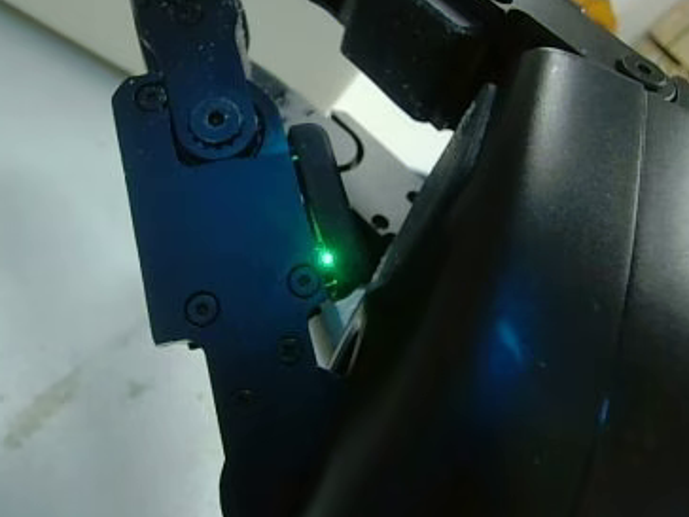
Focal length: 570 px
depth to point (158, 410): 179 mm.
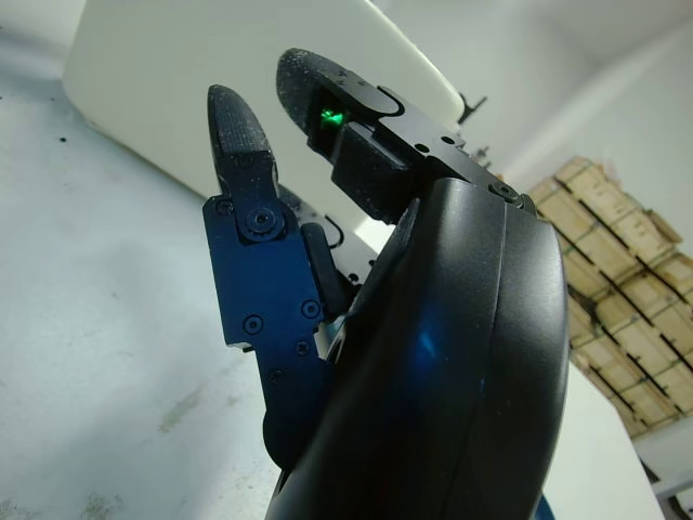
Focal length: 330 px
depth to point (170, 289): 186 mm.
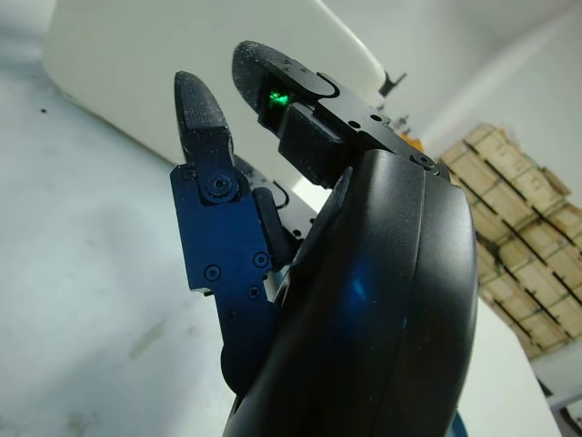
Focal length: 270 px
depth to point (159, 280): 176 mm.
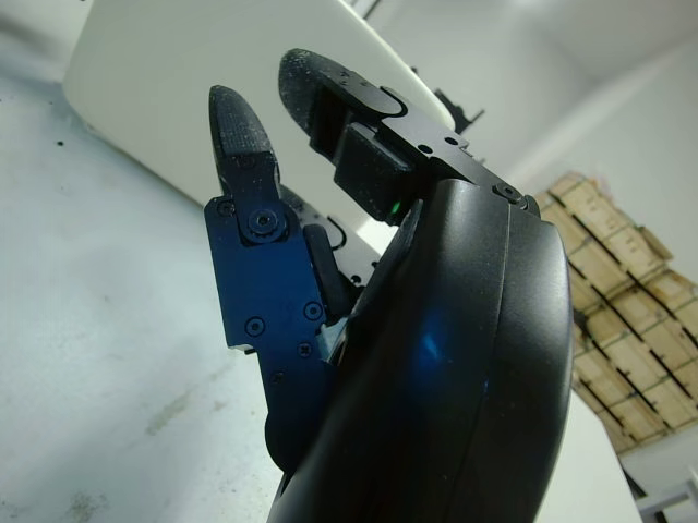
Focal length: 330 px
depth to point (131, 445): 131 mm.
